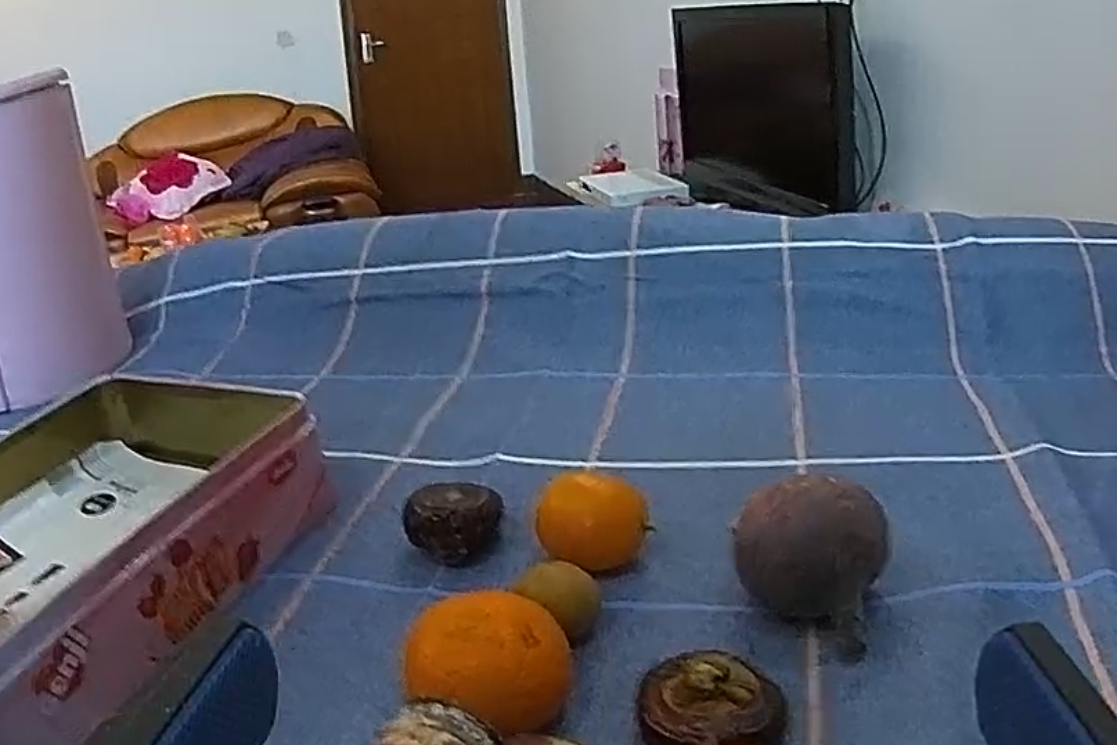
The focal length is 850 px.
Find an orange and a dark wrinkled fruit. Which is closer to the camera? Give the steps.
Orange: pixel (478, 650), depth ≈ 21.3 cm
Dark wrinkled fruit: pixel (447, 518), depth ≈ 29.2 cm
Comparison: 21.3 < 29.2
Closer to the camera: orange
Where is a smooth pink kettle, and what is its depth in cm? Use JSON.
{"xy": [32, 324], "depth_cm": 46.2}
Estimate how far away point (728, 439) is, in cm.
37.2
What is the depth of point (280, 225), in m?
3.076
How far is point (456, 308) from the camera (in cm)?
50.0
